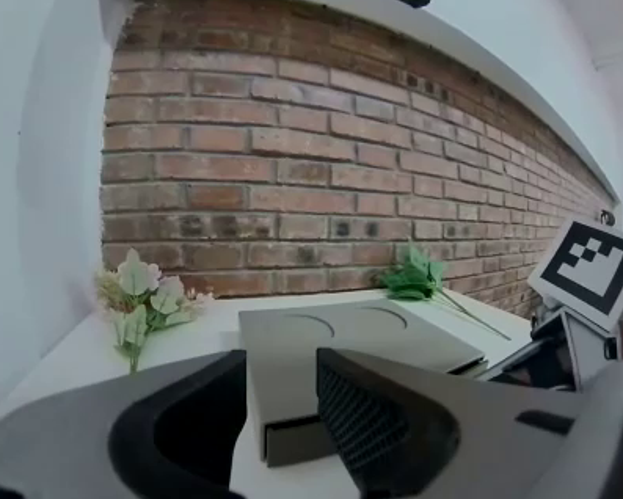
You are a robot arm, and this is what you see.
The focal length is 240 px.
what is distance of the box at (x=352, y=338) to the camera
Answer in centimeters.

The depth is 26 cm.

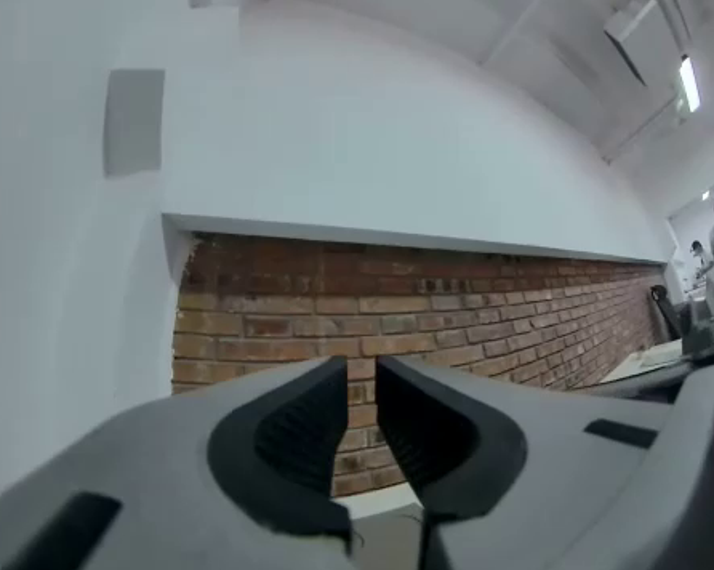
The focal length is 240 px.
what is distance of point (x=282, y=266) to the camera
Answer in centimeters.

The depth is 66 cm.

